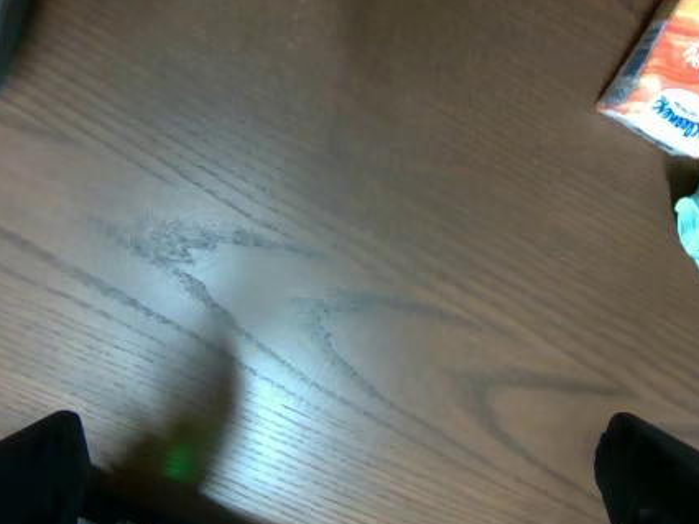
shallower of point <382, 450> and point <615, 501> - Point <615, 501>.
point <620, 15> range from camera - 27.7 centimetres.
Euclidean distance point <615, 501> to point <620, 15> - 27.0 centimetres.
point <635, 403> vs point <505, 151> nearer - Point <505, 151>.
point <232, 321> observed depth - 31.8 centimetres.
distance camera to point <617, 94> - 26.9 centimetres.
